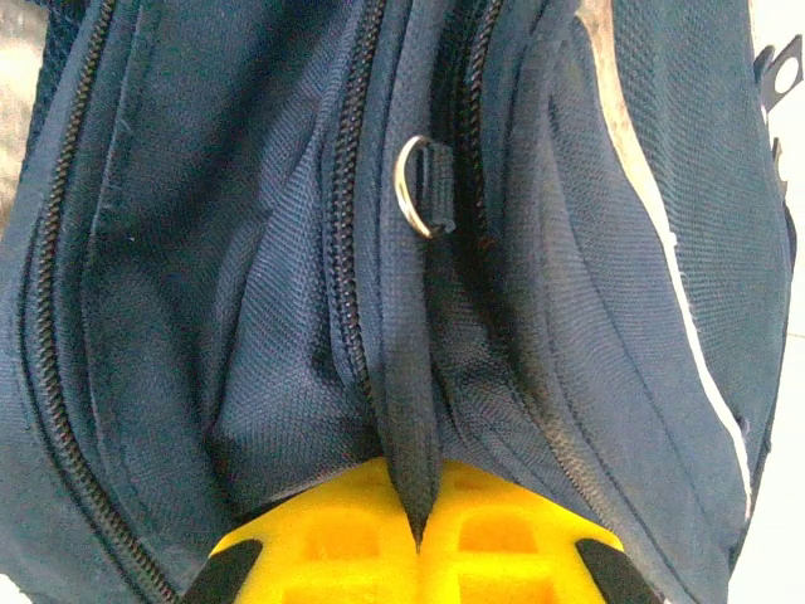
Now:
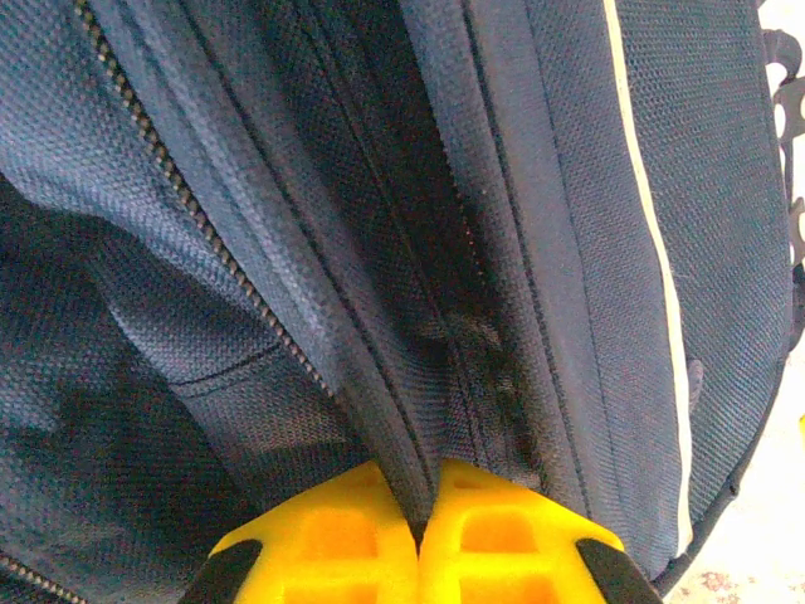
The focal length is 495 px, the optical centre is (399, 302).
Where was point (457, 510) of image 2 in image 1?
on the gripper
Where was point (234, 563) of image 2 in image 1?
on the gripper
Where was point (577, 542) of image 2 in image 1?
on the gripper
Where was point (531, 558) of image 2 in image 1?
on the gripper
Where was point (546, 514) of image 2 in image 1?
on the gripper
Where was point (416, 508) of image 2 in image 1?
on the gripper
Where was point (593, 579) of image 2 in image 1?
on the gripper
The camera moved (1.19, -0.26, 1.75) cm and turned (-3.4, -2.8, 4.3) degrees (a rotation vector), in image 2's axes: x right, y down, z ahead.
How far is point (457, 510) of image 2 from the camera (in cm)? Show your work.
Same point in image 1: it moves with the camera, so can't triangulate
Estimated depth: about 7.0 cm
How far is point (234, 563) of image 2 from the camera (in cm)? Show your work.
Same point in image 1: it moves with the camera, so can't triangulate
Estimated depth: about 5.9 cm
